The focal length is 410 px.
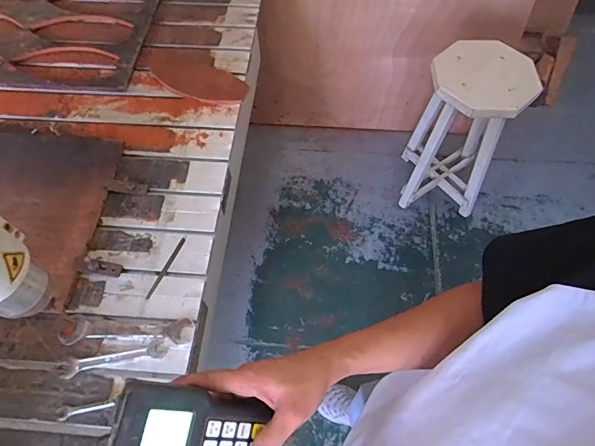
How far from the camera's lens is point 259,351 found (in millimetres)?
1526

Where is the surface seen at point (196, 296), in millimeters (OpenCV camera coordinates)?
(-206, 150, 840)

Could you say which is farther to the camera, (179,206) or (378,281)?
(378,281)

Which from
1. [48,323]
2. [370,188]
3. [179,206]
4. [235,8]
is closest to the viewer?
[48,323]

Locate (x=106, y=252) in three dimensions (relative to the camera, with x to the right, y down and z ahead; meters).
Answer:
(-0.413, 0.064, 0.888)

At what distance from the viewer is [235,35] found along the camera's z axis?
1.216 metres

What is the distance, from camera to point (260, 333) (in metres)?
1.553

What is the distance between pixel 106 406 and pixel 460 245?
141.9cm

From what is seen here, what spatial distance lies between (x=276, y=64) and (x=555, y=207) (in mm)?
1368

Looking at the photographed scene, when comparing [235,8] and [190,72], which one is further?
[235,8]

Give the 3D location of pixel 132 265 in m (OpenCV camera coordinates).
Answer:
(-0.352, 0.090, 0.876)

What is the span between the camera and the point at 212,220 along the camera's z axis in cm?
93.0

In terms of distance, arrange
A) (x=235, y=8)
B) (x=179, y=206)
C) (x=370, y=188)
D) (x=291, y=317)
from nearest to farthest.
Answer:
(x=179, y=206)
(x=235, y=8)
(x=291, y=317)
(x=370, y=188)

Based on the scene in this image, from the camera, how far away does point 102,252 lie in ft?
2.914

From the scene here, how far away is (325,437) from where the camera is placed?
4.482ft

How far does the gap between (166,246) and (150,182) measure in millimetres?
179

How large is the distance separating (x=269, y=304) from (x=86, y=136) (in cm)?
88.6

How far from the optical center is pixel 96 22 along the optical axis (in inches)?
49.07

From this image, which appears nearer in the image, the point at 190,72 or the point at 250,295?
the point at 190,72

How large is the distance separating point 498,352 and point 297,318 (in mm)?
1306

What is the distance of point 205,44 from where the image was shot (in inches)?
48.16

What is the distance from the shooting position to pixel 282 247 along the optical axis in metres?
1.702

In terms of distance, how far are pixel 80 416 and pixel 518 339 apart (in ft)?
2.445
